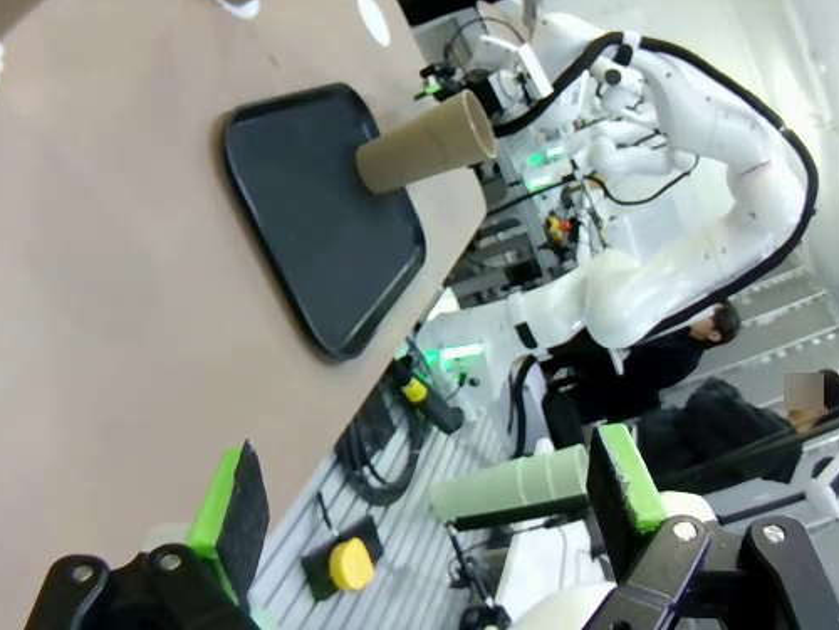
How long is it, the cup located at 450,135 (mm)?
170 mm
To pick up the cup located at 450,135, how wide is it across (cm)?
6.7 cm
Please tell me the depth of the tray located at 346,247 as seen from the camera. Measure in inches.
26.3 in
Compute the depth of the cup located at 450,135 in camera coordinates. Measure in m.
0.685 m
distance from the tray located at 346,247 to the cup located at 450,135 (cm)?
17.3 cm
